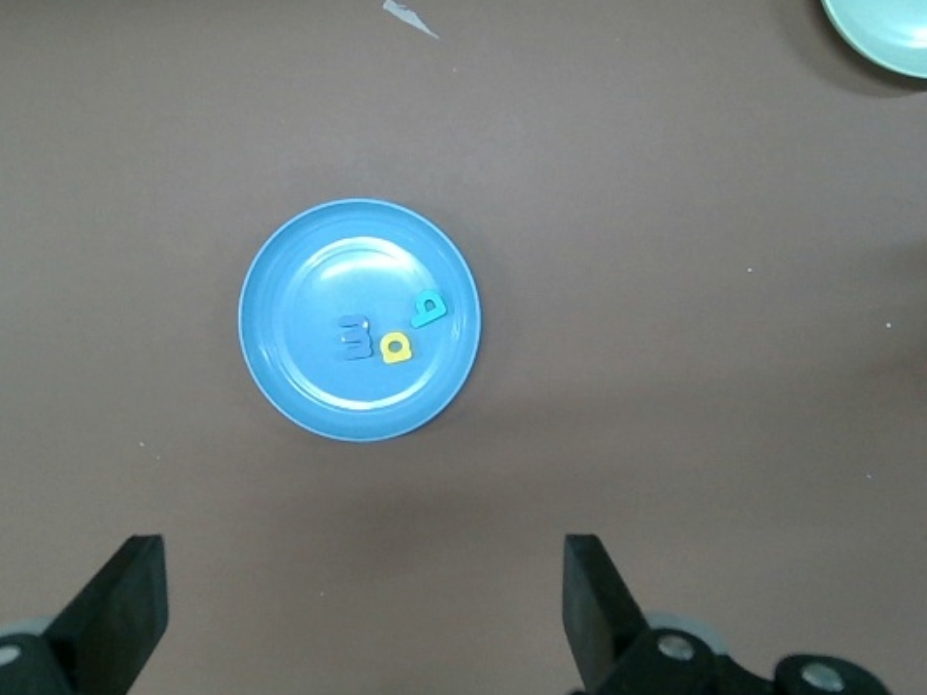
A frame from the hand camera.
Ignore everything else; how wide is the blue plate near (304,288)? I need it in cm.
19.8 cm
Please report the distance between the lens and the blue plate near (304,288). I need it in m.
0.564 m
